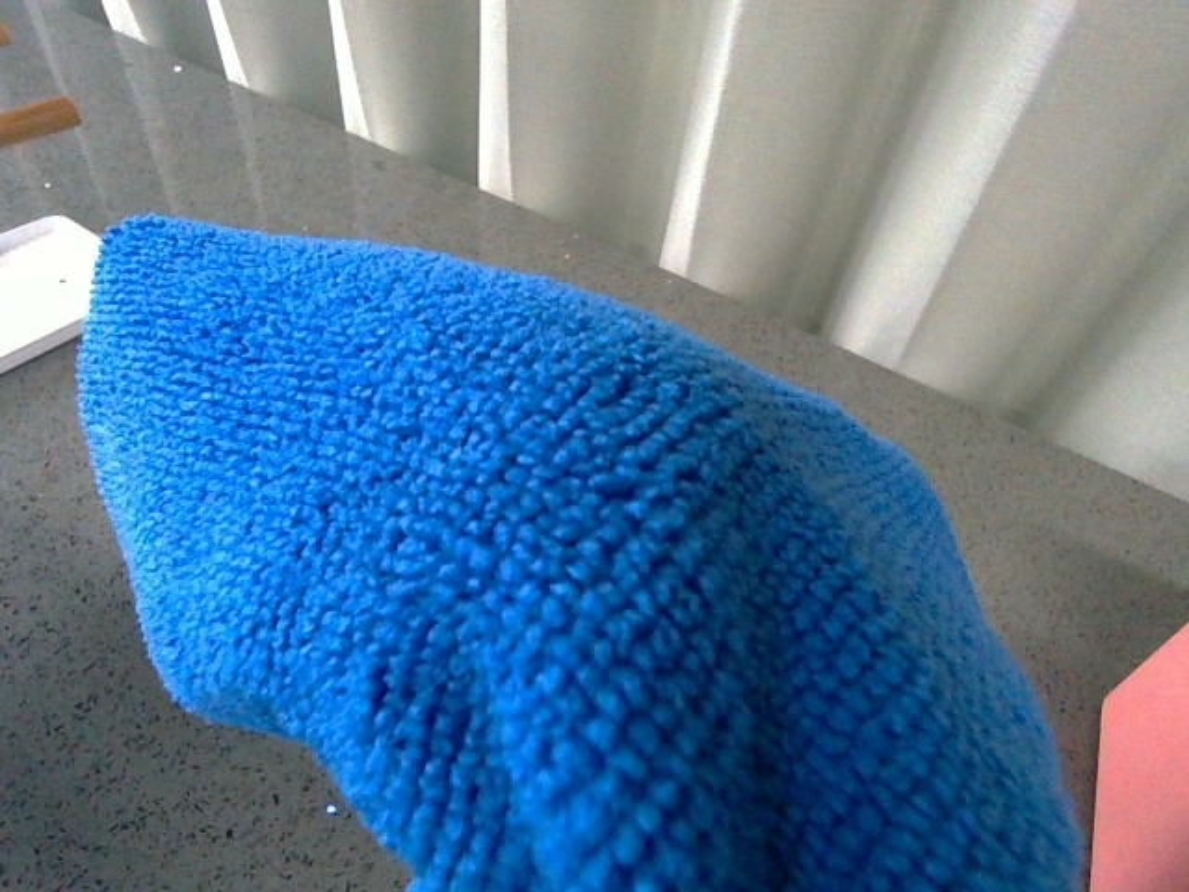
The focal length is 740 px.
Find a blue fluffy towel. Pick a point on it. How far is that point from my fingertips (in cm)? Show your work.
Where the fingertips would meet: pixel (652, 621), depth ≈ 10.0 cm
Blue fluffy towel: pixel (608, 617), depth ≈ 6.1 cm
Forward = object depth - fingertip depth = 6.1 - 10.0 = -3.9 cm
Right of the fingertips ≈ -0.7 cm
Down from the fingertips ≈ -0.9 cm
Distance = √(forward² + right² + down²) = √((-3.9)² + (-0.7)² + (-0.9)²) = 4.1 cm
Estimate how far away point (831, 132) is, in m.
0.46
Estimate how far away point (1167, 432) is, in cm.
43.3
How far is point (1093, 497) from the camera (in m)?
0.43
